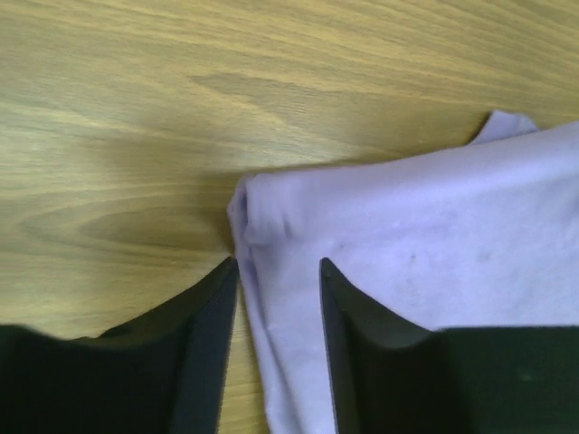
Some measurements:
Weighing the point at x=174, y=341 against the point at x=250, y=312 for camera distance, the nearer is the point at x=174, y=341.
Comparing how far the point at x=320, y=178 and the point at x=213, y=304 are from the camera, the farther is the point at x=320, y=178.
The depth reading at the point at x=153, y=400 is 6.1 centimetres.
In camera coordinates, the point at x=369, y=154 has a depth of 21.6 centimetres.
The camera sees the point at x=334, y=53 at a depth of 19.7 centimetres.
